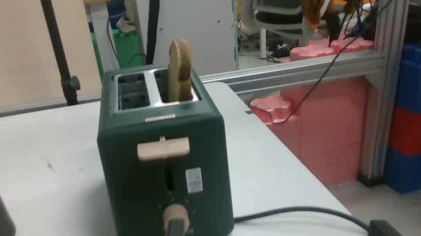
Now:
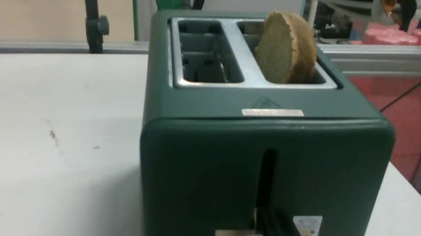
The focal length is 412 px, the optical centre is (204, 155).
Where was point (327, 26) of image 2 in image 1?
[278, 46]
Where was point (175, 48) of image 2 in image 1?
[115, 93]
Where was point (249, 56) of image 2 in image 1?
[156, 90]
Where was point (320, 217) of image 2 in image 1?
[199, 168]
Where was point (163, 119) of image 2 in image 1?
[105, 129]
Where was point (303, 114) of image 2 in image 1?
[175, 116]
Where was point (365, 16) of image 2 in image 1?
[299, 35]
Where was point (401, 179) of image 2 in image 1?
[289, 153]
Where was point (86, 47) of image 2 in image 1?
[64, 101]
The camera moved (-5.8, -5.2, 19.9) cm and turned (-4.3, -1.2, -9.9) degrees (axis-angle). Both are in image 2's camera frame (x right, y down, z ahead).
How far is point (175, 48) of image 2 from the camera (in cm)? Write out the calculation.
Same point in image 1: (115, 93)
Lens distortion: small
Without the rotation = (115, 93) rotated by (4.3, 1.2, 9.9) degrees = (137, 48)
Shift in x = 137 − 175 = -38 px
Pixels from centre = 137 − 204 = -67 px
Depth = (focal length × move right − pixels from centre × move ahead) ÷ shift = (412 × (-5.8) − (-67) × 19.9) ÷ (-38) = (-2389.6 − (-1333.3)) ÷ (-38) = -1056.3 ÷ (-38) = 27.8 cm
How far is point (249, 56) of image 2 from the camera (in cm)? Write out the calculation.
Same point in image 1: (156, 90)
Lens distortion: small
Without the rotation = (156, 90) rotated by (4.3, 1.2, 9.9) degrees = (179, 51)
Shift in x = 179 − 249 = -70 px
Pixels from centre = 179 − 204 = -25 px
Depth = (focal length × move right − pixels from centre × move ahead) ÷ shift = (412 × (-5.8) − (-25) × 19.9) ÷ (-70) = (-2389.6 − (-497.5)) ÷ (-70) = -1892.1 ÷ (-70) = 27.0 cm
